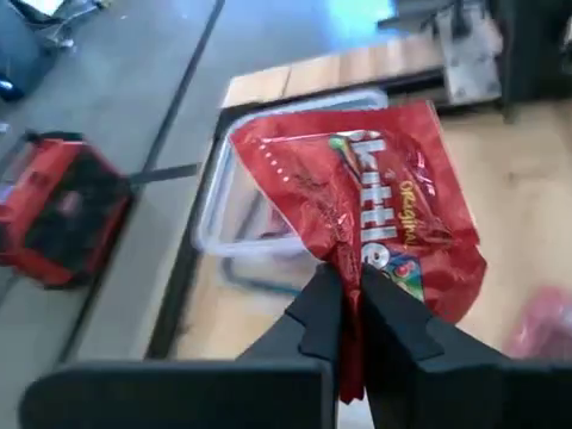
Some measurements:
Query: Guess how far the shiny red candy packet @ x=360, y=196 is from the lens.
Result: 111 mm
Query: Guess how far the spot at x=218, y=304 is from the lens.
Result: 380 mm
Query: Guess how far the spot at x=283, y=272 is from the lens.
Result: 370 mm
